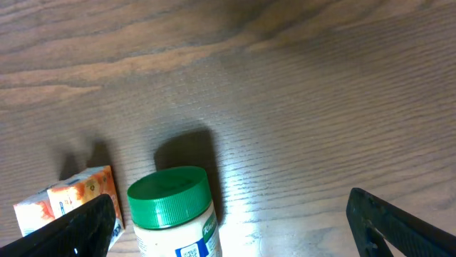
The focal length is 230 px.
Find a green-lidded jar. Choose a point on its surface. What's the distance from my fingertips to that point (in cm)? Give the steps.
Where the fingertips would meet: pixel (225, 212), depth ≈ 9.5 cm
Green-lidded jar: pixel (169, 198), depth ≈ 15.8 cm
Forward = object depth - fingertip depth = 15.8 - 9.5 = 6.3 cm
Right of the fingertips ≈ -3.8 cm
Down from the fingertips ≈ 1.4 cm
Total distance = √(forward² + right² + down²) = √(6.3² + (-3.8)² + 1.4²) = 7.5 cm
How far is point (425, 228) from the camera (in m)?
0.062
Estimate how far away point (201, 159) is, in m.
0.222
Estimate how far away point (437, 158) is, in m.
0.206
